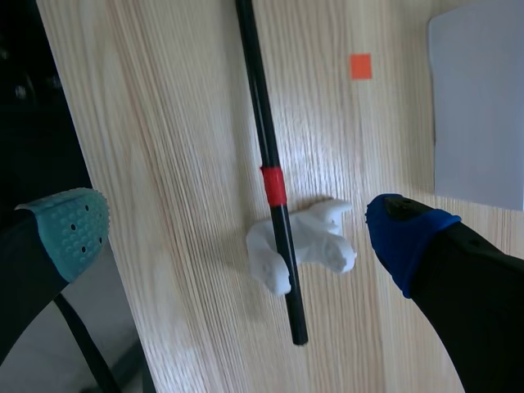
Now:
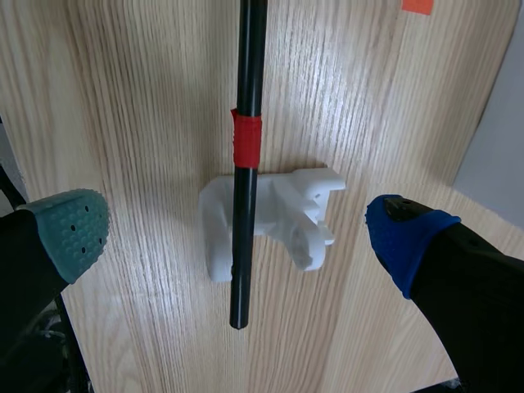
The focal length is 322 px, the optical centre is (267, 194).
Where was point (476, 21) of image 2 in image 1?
[403, 75]
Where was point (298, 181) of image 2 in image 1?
[316, 212]
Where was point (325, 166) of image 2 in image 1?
[332, 198]
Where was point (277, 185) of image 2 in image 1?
[301, 218]
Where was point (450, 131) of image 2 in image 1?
[416, 151]
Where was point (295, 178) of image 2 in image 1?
[313, 211]
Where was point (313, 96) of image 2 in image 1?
[309, 149]
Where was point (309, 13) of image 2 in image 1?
[293, 95]
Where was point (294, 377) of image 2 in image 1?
out of view
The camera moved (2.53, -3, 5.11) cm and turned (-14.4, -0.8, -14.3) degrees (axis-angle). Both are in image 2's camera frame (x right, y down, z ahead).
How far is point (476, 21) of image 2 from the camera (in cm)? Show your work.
Match in image 1: (403, 75)
Lens distortion: small
Corrected for the turn = (403, 75) rotated by (14.4, 0.8, 14.3) degrees = (465, 17)
Shift in x = 465 - 476 = -11 px
Pixels from centre = 465 - 267 = 198 px
Depth = (focal length * move right - pixels from centre * move ahead) / shift = (322 * 2.53 - 198 * 5.11) / (-11) = (814.66 - 1011.78) / (-11) = -197.12 / (-11) = 17.9 cm
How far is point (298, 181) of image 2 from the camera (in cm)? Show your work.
Match in image 1: (316, 212)
Lens distortion: small
Corrected for the turn = (316, 212) rotated by (14.4, 0.8, 14.3) degrees = (325, 144)
Shift in y = 144 - 181 = -37 px
Pixels from centre = 144 - 194 = -50 px
Depth = (focal length * move down - pixels from centre * move ahead) / shift = (322 * (-3) - (-50) * 5.11) / (-37) = (-966 - (-255.5)) / (-37) = -710.5 / (-37) = 19.2 cm
